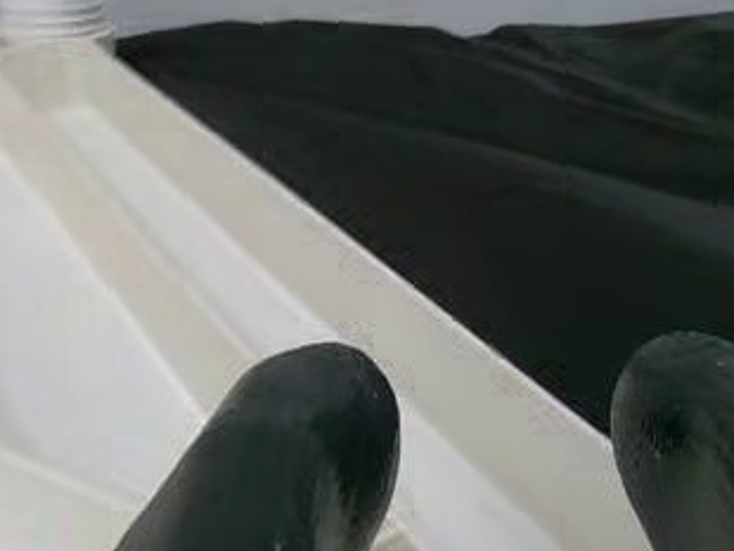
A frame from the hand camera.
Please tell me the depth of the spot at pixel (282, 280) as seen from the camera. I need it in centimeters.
29.0 cm.
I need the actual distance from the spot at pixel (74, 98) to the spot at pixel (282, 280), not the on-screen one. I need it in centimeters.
18.1 cm.
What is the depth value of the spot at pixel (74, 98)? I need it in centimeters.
42.1 cm.
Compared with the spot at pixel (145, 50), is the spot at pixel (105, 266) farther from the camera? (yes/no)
No.
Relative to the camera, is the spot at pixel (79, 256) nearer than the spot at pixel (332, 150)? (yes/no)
Yes.
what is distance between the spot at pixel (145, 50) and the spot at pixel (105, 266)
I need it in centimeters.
25.8 cm.
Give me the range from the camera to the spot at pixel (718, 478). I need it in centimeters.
7.3 cm.
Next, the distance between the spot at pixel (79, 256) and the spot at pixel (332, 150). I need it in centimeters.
14.9 cm.
